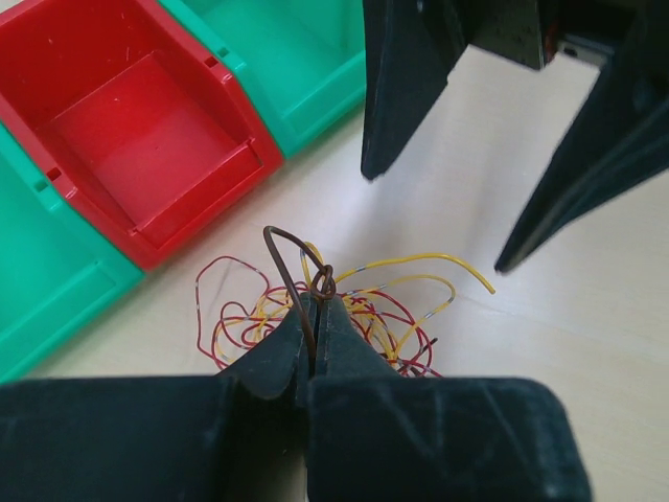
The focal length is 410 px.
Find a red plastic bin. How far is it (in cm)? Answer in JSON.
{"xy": [140, 128], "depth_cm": 32.3}
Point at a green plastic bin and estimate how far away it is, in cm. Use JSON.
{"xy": [294, 52], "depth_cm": 34.5}
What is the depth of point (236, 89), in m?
0.25
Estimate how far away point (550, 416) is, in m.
0.03
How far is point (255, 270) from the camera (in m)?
0.29
